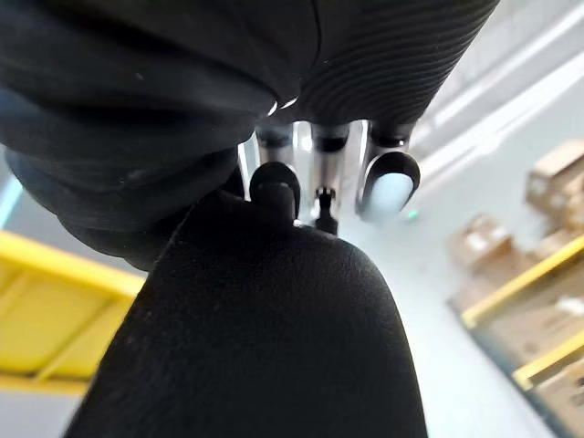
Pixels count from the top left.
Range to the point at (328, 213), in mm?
138 mm
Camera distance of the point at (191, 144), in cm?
5.5 cm
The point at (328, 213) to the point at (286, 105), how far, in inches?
2.9 in
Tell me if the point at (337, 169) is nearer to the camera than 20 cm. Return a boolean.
true
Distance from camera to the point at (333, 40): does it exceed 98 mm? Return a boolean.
false
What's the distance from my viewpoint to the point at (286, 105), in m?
0.074 m
